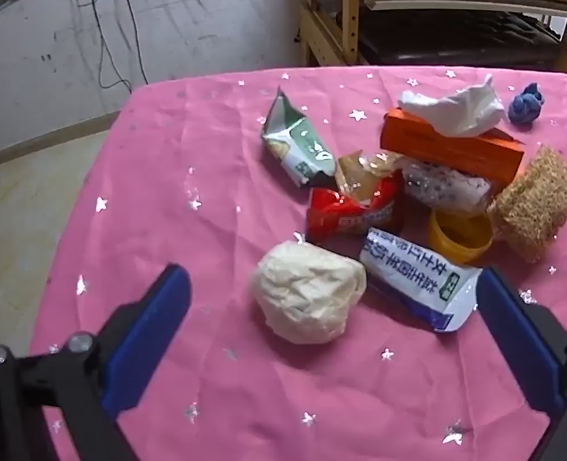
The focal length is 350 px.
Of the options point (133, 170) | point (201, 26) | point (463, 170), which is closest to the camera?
point (463, 170)

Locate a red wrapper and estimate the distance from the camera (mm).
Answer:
(356, 210), 190 mm

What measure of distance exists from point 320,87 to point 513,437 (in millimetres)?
327

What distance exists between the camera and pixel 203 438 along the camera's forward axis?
0.511 feet

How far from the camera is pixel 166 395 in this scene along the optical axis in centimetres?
17.1

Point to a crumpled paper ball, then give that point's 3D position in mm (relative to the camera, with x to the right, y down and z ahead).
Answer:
(308, 300), at (11, 34, 165)

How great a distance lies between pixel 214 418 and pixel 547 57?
147.2 centimetres

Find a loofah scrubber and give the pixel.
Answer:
[536, 204]

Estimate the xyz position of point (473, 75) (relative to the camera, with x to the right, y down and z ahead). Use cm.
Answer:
(20.7, -16.7, 31.4)

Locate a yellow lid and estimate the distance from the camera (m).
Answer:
[460,238], 0.193 m

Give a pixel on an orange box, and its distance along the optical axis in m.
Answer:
[452, 150], 0.189 m

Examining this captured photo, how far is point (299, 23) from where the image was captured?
1.325 meters

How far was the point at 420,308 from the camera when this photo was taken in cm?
17.7

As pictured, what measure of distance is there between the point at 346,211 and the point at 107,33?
4.960 feet

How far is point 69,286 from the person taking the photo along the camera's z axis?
215 mm

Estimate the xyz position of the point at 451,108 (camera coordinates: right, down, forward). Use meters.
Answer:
(0.087, -0.063, 0.159)

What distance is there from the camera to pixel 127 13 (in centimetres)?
114.0

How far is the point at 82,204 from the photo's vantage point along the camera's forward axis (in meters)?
0.260

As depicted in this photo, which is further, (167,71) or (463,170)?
(167,71)

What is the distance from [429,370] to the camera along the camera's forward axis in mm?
163

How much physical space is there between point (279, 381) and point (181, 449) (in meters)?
0.067

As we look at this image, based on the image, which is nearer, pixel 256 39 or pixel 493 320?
pixel 493 320
